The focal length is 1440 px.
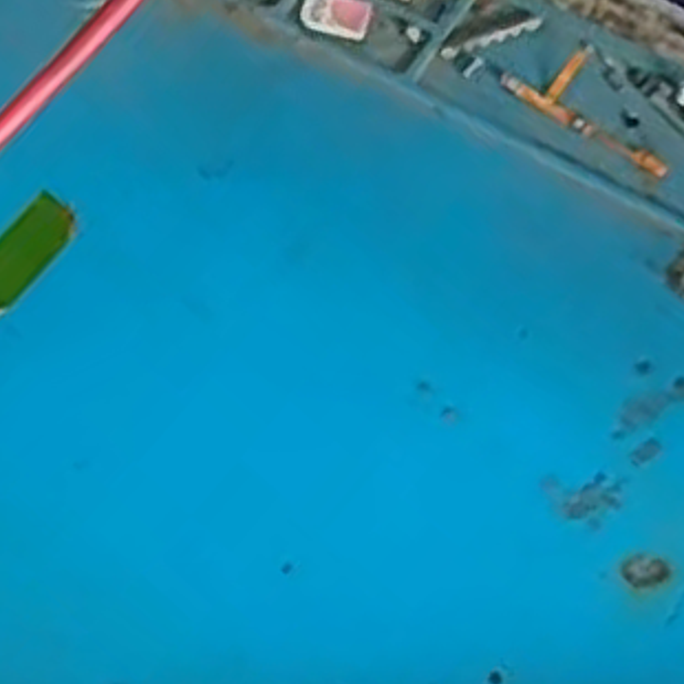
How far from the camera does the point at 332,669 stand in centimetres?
20.9

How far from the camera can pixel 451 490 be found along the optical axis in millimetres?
225

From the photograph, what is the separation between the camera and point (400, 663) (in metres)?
0.21

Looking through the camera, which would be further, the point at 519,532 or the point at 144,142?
the point at 144,142

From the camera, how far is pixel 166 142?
9.79 inches

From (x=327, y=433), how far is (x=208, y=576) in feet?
0.10

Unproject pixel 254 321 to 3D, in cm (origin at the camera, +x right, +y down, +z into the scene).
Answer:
(-1.4, -0.3, 23.4)

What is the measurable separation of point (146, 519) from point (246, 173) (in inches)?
2.59

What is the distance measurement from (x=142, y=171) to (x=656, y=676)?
0.378 ft

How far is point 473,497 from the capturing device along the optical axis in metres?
0.23

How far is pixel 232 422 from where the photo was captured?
0.739ft

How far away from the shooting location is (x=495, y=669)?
212 millimetres

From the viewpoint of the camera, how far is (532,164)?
257 millimetres

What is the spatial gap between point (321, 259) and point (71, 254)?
0.137 feet

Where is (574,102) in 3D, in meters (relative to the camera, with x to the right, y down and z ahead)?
(0.042, -0.044, 0.263)

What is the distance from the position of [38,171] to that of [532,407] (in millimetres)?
92

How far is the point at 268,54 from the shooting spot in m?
0.26

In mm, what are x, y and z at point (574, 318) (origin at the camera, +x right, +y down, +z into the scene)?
(38, -4, 242)

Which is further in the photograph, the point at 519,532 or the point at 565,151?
the point at 565,151
